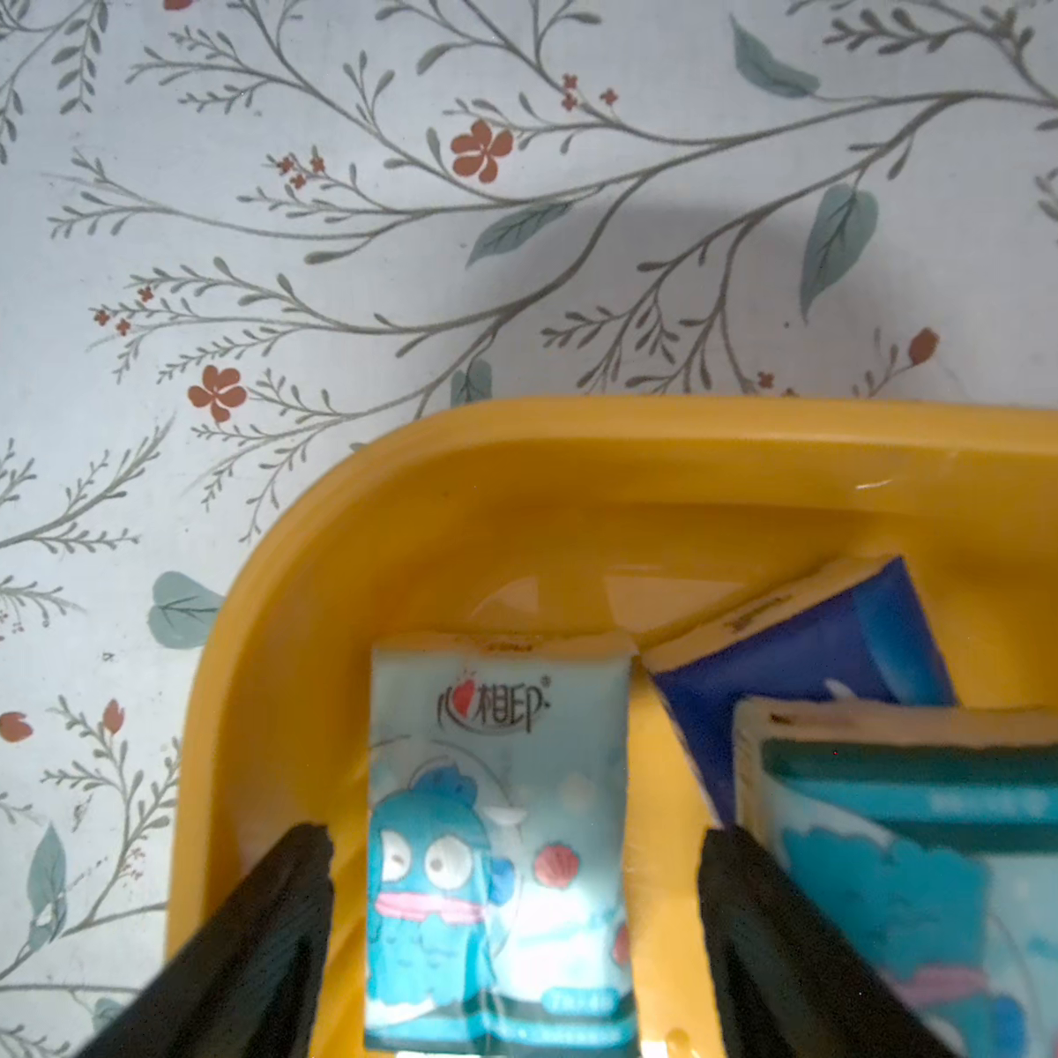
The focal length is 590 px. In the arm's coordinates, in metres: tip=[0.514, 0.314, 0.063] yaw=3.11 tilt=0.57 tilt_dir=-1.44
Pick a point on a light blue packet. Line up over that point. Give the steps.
Light blue packet: at (490, 750)
Spot straight below the gripper: (532, 835)
Error right in the picture ≈ -0.007 m
Error up in the picture ≈ 0.014 m
Picture right, in the arm's axes = (cos(yaw), sin(yaw)) = (cos(3.11), sin(3.11)) = (-1.000, 0.032)
Picture up, in the arm's axes = (-sin(yaw), cos(yaw)) = (-0.032, -1.000)
Move = error right · picture right + error up · picture up = -0.007 · (-1.000, 0.032) + 0.014 · (-0.032, -1.000) = (0.007, -0.014) m
New position = tip + move = (0.514, 0.314) + (0.007, -0.014) = (0.521, 0.300) m
Distance to move = √(0.007² + (-0.014)²) = 0.016 m
Lined up before moving (within 0.02 m)? 0.016 < 0.02, so yes
